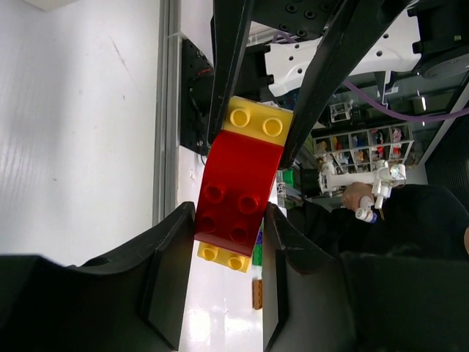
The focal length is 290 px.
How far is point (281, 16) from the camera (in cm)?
15.5
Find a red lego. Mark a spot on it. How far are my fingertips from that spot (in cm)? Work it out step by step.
Where the fingertips would meet: pixel (222, 210), depth ≈ 14.9 cm
Red lego: pixel (242, 165), depth ≈ 13.2 cm
Ahead = object depth - fingertip depth = 13.2 - 14.9 = -1.7 cm
Right of the fingertips ≈ 1.0 cm
Down from the fingertips ≈ -2.3 cm
Total distance = √(ahead² + right² + down²) = √((-1.7)² + 1.0² + (-2.3)²) = 3.0 cm
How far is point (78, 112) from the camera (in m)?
0.301
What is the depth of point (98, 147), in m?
0.320
